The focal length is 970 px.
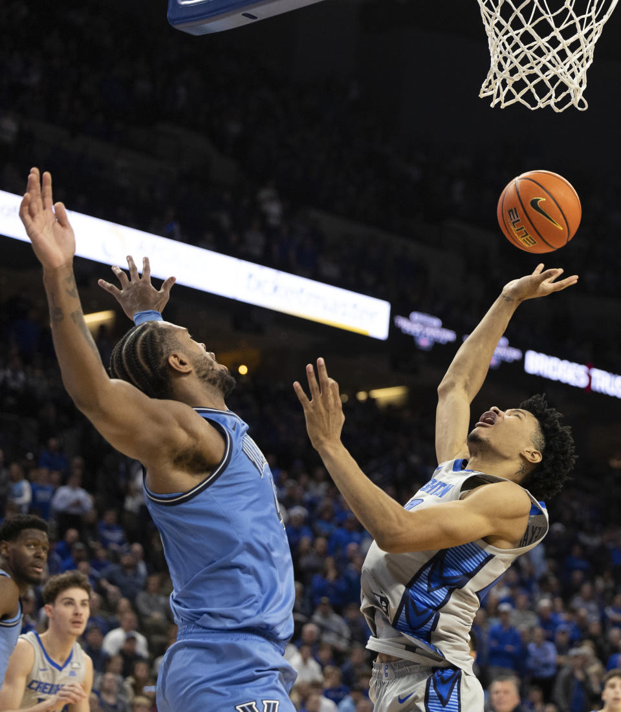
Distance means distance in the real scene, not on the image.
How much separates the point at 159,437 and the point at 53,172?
11.6 metres

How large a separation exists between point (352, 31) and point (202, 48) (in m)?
5.05

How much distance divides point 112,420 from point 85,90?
14097 millimetres

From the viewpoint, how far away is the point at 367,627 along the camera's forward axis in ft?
36.1

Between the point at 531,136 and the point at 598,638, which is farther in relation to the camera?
the point at 531,136

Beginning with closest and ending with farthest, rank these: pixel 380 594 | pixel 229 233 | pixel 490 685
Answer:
pixel 380 594
pixel 490 685
pixel 229 233

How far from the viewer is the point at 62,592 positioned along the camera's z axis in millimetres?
4645

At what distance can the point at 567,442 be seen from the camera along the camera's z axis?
11.3ft

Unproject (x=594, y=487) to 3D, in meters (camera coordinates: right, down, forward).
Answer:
(5.41, 2.51, 18.45)

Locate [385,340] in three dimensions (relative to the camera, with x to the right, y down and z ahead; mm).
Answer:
(1265, -266, 16250)

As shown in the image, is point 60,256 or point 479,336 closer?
point 60,256

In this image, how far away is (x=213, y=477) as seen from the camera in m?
2.58

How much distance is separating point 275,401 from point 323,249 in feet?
9.36

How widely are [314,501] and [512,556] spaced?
9894mm

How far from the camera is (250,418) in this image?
1469 centimetres

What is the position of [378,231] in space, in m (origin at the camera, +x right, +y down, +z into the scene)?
(1.29, -2.37, 18.45)

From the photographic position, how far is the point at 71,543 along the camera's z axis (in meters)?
9.56

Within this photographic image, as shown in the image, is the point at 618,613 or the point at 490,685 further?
the point at 618,613

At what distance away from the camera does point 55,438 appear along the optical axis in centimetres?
1172

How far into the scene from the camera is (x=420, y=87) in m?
23.0

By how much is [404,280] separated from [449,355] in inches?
64.4

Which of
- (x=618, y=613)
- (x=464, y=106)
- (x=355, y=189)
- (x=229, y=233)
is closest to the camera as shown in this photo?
(x=618, y=613)

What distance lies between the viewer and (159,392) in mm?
2746
